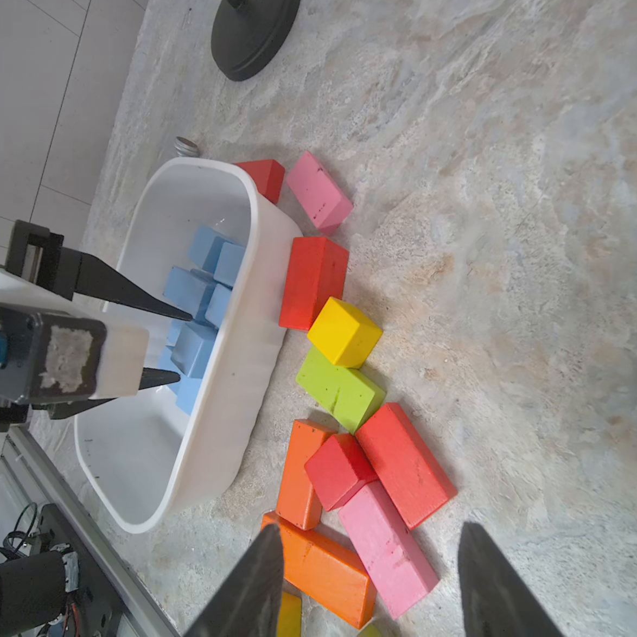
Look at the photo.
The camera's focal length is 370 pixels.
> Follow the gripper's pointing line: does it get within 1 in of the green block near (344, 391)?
No
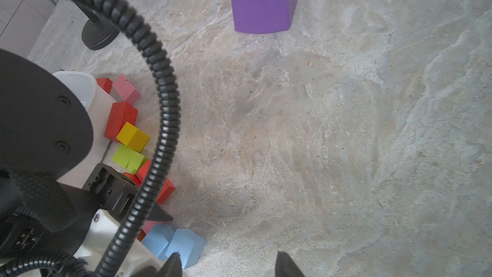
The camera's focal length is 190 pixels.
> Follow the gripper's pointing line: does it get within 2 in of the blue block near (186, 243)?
No
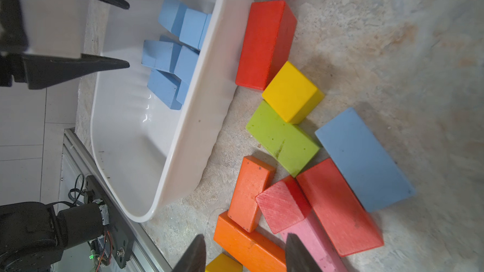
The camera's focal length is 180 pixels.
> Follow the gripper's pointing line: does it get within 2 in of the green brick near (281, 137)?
Yes
